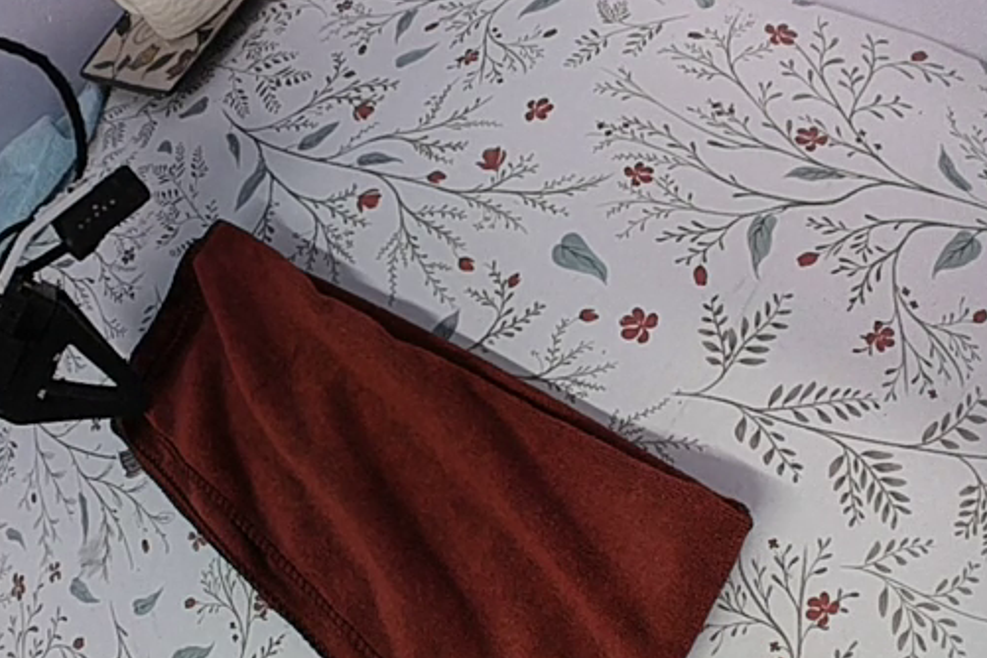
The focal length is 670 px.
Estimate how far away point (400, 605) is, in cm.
27.2
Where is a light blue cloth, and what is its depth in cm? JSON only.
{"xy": [26, 172], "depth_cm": 54.7}
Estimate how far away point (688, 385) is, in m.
0.265
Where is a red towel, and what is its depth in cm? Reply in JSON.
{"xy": [495, 566], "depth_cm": 26.2}
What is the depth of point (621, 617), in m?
0.232
